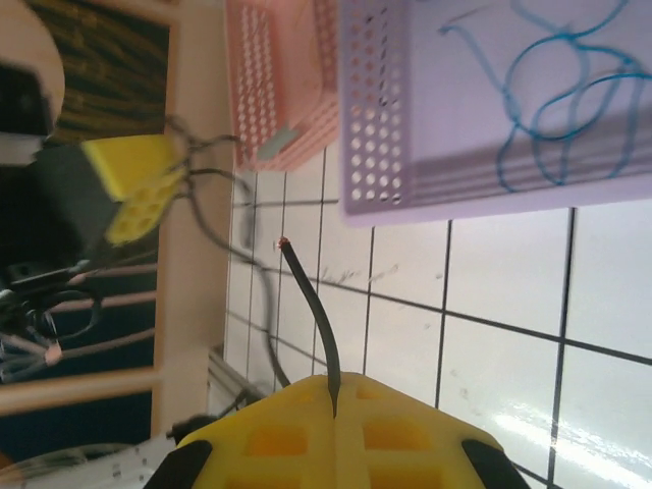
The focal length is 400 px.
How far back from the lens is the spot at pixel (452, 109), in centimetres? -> 34.4 cm or so.
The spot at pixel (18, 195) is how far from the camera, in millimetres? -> The depth is 208 mm.
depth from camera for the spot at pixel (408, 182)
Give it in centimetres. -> The spot at pixel (408, 182) sits about 37.6 cm away.
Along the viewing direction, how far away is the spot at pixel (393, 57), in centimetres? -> The camera is 37.4 cm from the spot at pixel (393, 57).
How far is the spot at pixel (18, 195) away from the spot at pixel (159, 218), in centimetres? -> ~7.0 cm
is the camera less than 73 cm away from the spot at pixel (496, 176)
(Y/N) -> Y.
